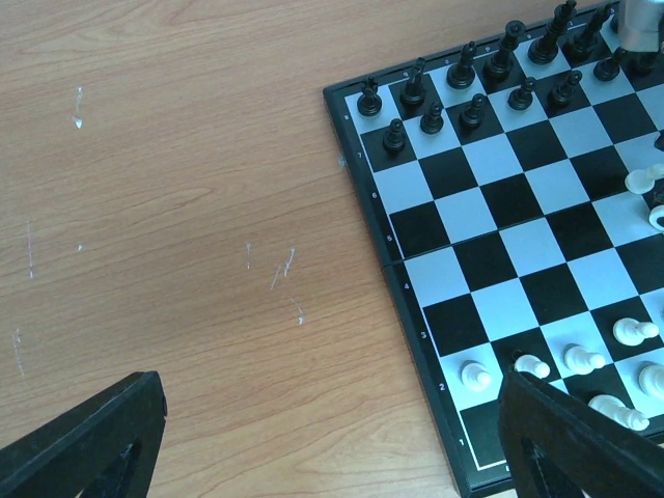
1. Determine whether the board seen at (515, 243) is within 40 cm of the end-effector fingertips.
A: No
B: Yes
B
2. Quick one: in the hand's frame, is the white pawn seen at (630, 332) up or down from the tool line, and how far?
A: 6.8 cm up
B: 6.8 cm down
B
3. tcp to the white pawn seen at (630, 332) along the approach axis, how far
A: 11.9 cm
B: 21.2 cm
A
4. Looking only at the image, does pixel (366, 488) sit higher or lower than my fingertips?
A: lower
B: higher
A
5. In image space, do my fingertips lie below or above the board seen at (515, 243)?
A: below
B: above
A
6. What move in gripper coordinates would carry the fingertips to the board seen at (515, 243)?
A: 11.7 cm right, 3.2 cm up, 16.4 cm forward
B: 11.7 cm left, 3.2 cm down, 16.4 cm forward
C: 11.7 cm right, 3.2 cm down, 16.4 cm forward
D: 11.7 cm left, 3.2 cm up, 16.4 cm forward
C
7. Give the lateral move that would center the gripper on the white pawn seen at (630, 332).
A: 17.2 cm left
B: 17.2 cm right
B
